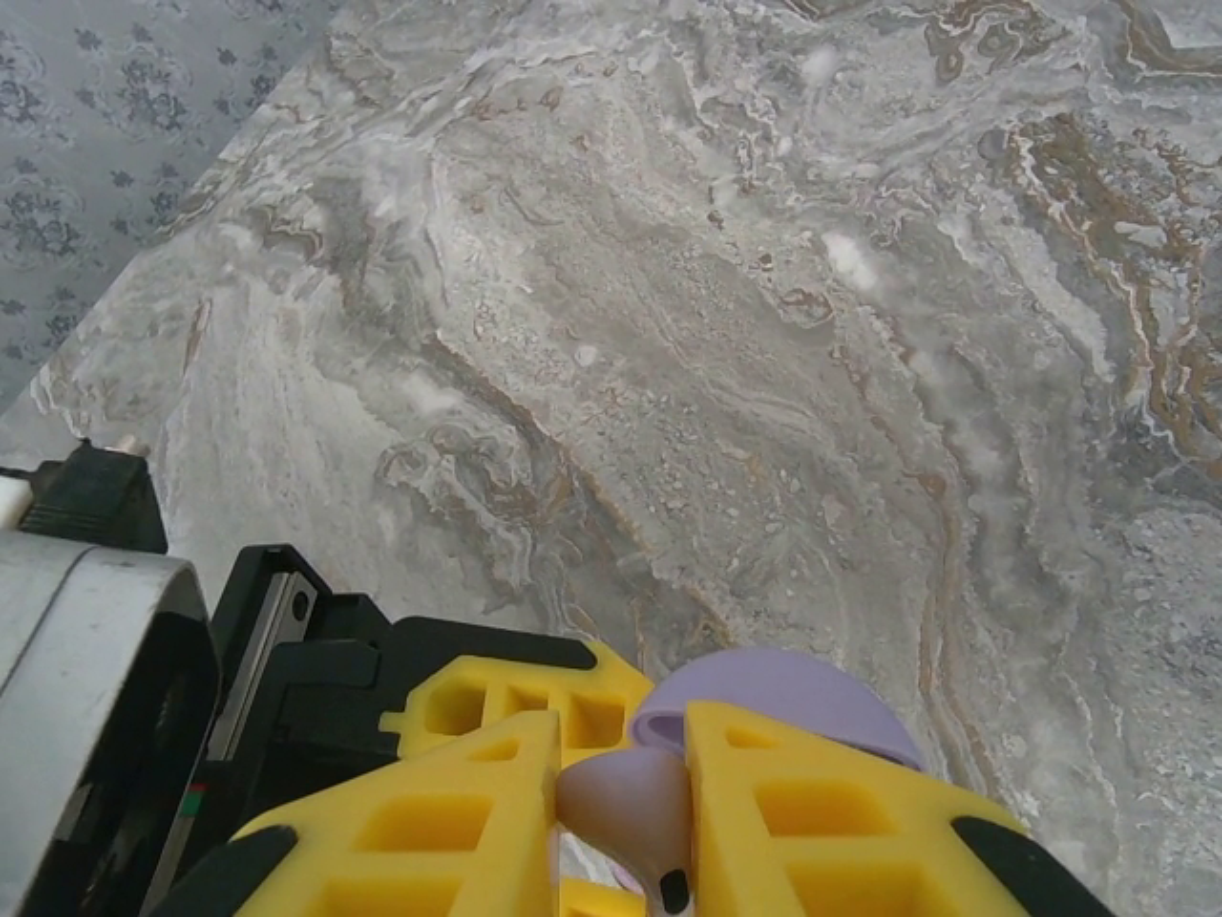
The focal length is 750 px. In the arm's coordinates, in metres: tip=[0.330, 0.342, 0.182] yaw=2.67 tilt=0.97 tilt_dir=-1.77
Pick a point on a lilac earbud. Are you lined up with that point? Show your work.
Lilac earbud: at (621, 820)
Where the gripper would land if it went straight down: (621, 741)
Gap right in the picture ~ 0.001 m
Gap up in the picture ~ -0.009 m
Picture right, in the arm's axes = (cos(yaw), sin(yaw)) = (cos(2.67), sin(2.67)) = (-0.891, 0.454)
Picture up, in the arm's axes = (-sin(yaw), cos(yaw)) = (-0.454, -0.891)
Move = gap right * picture right + gap up * picture up = 0.001 * (-0.891, 0.454) + (-0.009) * (-0.454, -0.891) = (0.003, 0.008) m
Goal = tip + move = (0.330, 0.342) + (0.003, 0.008) = (0.333, 0.350) m
Distance to move = sqrt(0.003**2 + 0.008**2) = 0.009 m
Lined up (within 0.02 m)? 0.009 < 0.02, so yes
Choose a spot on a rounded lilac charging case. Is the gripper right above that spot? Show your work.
Rounded lilac charging case: at (793, 684)
Where the gripper would land if it went straight down: (621, 741)
Gap right in the picture ~ 0.017 m
Gap up in the picture ~ 0.011 m
Picture right, in the arm's axes = (cos(yaw), sin(yaw)) = (cos(2.67), sin(2.67)) = (-0.891, 0.454)
Picture up, in the arm's axes = (-sin(yaw), cos(yaw)) = (-0.454, -0.891)
Move = gap right * picture right + gap up * picture up = 0.017 * (-0.891, 0.454) + 0.011 * (-0.454, -0.891) = (-0.020, -0.002) m
Goal = tip + move = (0.330, 0.342) + (-0.020, -0.002) = (0.310, 0.340) m
Distance to move = sqrt((-0.020)**2 + (-0.002)**2) = 0.02010 m
Lined up (within 0.02 m)? 0.02010 >= 0.02, so no
